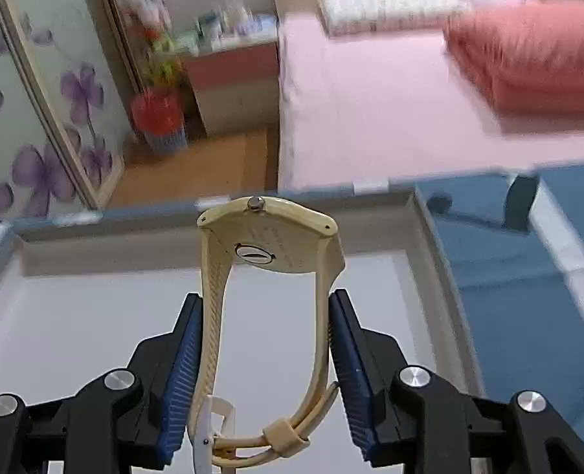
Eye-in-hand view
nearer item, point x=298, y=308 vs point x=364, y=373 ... Point x=364, y=373
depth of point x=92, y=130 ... 1632 mm
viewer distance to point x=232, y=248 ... 127 mm
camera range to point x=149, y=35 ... 1735 mm
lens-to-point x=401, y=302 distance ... 223 mm
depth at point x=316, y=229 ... 116 mm
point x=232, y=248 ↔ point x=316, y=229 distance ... 29 mm
